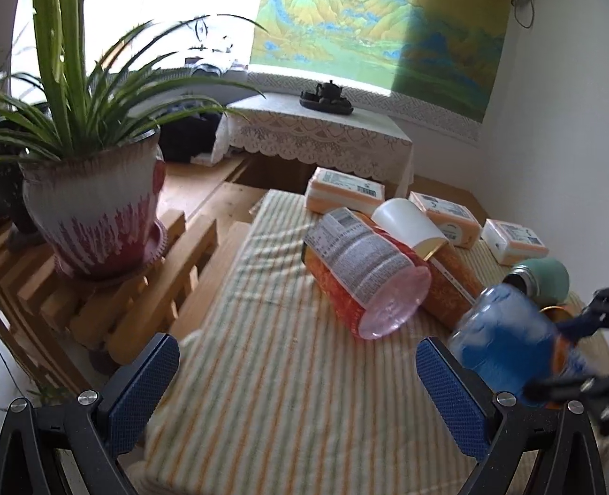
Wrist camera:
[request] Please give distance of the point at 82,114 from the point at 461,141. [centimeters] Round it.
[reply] 185 cm
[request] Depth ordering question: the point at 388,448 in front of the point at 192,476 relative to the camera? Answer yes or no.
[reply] no
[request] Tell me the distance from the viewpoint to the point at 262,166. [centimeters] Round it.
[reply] 139 cm
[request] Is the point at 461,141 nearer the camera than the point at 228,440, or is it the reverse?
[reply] the point at 228,440
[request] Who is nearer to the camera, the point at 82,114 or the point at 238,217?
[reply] the point at 82,114
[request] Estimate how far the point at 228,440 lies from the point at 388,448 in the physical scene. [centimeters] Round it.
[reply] 11 cm
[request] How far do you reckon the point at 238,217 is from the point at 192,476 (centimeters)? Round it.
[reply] 84 cm
